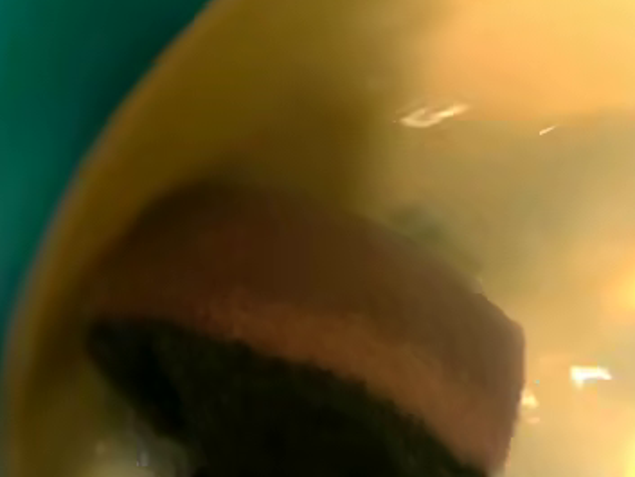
Please report the distance between the lens and pixel 116,373. Use mm. Reply in plain English.
Depth: 80mm.
Roughly how far is pixel 358,152 from pixel 196,13 in the actual scene (mm)? Reply in plain English.
28mm or so.
Does pixel 358,152 sit beyond the 150mm mark from the camera?
No
I'd like the distance from the camera to pixel 148,449. Use mm. Reply in plain English.
Its depth is about 86mm.
